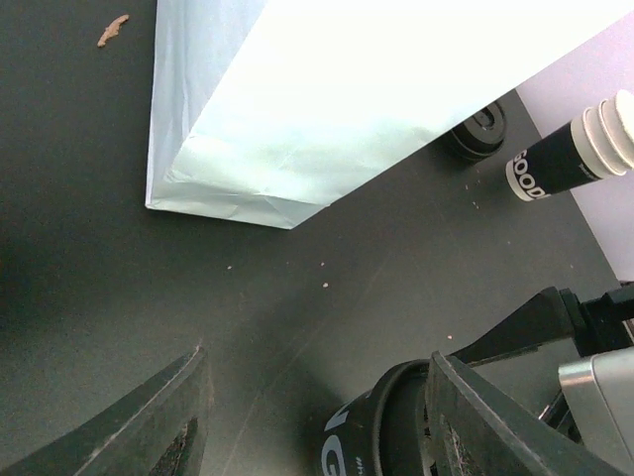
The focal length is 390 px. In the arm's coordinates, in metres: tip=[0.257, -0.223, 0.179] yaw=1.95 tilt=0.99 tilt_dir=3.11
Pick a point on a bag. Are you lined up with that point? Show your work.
Bag: pixel (287, 101)
Where the gripper would land, going straight down: (170, 397)
Gap right in the picture ~ 0.002 m
Gap up in the picture ~ 0.116 m
Picture right, in the arm's axes = (cos(yaw), sin(yaw)) = (cos(1.95), sin(1.95)) = (-0.370, 0.929)
Picture up, in the arm's axes = (-sin(yaw), cos(yaw)) = (-0.929, -0.370)
Move = gap right * picture right + gap up * picture up = 0.002 * (-0.370, 0.929) + 0.116 * (-0.929, -0.370) = (-0.109, -0.041) m
New position = tip + move = (0.257, -0.223) + (-0.109, -0.041) = (0.148, -0.264) m
Length of the move = sqrt((-0.109)**2 + (-0.041)**2) = 0.116 m
Lined up (within 0.02 m)? 0.116 >= 0.02, so no
